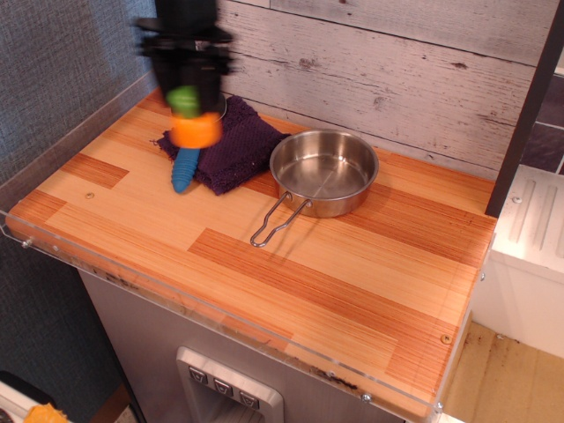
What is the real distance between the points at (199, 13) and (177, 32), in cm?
2.3
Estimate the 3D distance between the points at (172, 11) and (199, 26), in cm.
2.6
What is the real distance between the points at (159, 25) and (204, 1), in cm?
4.0
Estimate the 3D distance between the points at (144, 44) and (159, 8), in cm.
5.0
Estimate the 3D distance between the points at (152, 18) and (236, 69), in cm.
9.0
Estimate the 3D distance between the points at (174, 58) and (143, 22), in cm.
3.9
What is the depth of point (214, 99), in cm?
44.6
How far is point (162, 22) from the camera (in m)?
0.41
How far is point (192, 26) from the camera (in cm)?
41.0
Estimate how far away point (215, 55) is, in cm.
41.6
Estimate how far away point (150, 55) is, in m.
0.43
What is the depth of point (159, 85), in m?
0.45
